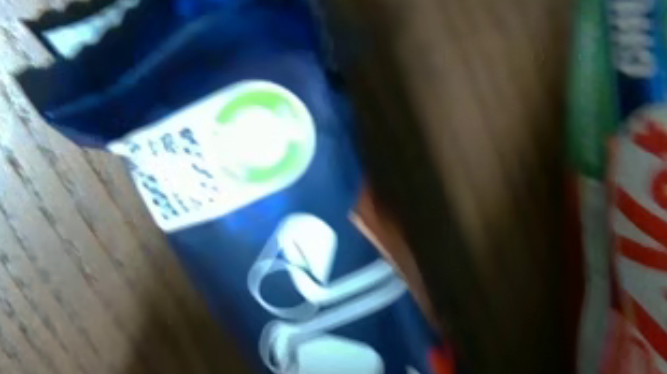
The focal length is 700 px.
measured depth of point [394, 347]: 3 in.
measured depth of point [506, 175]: 4 in.
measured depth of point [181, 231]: 3 in.
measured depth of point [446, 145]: 4 in.
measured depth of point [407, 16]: 4 in.
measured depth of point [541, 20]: 4 in.
